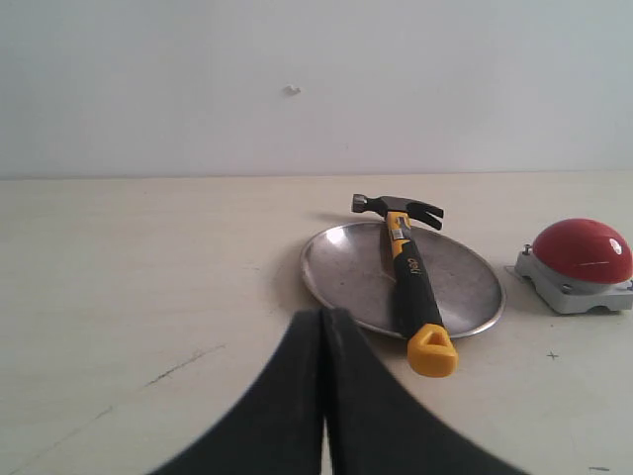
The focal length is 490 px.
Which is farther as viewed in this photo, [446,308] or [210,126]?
[210,126]

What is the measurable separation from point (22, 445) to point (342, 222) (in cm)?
39.3

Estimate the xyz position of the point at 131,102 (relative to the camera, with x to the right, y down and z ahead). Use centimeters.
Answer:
(-23.3, -14.4, 62.2)

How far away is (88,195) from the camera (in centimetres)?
61.3

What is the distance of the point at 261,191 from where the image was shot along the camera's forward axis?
66.3 centimetres

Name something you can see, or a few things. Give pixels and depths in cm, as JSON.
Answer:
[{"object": "hammer", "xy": [410, 276], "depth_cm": 43.1}]

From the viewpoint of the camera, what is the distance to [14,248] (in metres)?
0.498

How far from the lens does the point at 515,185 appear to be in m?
0.752

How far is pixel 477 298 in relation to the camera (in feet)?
1.540

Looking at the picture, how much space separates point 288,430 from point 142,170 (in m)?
0.653

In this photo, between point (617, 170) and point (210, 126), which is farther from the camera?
point (617, 170)

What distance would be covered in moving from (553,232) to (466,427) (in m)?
0.241

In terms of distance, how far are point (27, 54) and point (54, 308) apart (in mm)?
323

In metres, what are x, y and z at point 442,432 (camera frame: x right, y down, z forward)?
(0.018, 0.030, 0.067)

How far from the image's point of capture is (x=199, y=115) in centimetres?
64.9

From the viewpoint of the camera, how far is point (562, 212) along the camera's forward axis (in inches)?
26.68

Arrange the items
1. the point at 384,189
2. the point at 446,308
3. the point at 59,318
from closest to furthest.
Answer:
1. the point at 59,318
2. the point at 446,308
3. the point at 384,189

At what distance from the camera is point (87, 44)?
57.8 cm
